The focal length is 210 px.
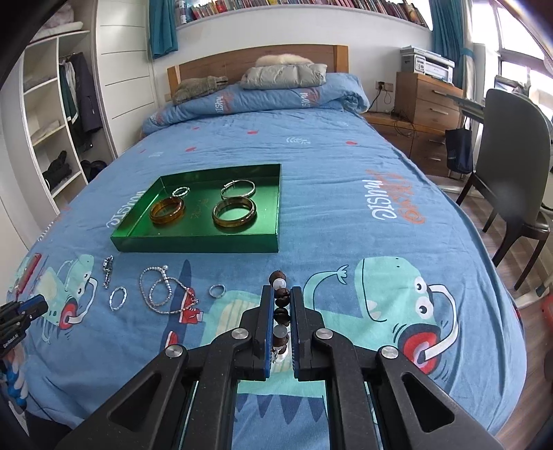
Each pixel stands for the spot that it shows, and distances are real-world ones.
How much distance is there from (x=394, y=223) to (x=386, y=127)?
136.0 centimetres

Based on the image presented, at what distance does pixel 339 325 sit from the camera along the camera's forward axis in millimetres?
211

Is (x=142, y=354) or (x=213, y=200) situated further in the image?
(x=213, y=200)

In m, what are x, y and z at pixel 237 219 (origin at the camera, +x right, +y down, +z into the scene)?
(-0.070, -0.026, 0.332)

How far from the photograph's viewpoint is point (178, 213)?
1.198ft

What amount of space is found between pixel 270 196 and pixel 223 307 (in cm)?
22.9

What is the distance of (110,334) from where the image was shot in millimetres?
202

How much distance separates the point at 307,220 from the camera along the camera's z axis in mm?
339

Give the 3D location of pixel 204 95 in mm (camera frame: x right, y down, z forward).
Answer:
(-528, -959, 1157)

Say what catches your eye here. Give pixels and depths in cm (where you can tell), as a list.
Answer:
- chair (511, 180)
- green tray (197, 239): 28.1 cm
- dark bead bracelet (281, 302)
- small ring (217, 291)

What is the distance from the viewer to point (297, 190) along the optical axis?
41.2 centimetres

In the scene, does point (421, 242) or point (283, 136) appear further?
point (283, 136)

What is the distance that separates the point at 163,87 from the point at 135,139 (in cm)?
62.7

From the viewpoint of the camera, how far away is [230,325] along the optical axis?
0.22 metres

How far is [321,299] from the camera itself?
236 millimetres

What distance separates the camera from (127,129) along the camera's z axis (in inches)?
48.90

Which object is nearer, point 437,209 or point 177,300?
point 177,300

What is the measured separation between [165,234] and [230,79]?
66.32 inches
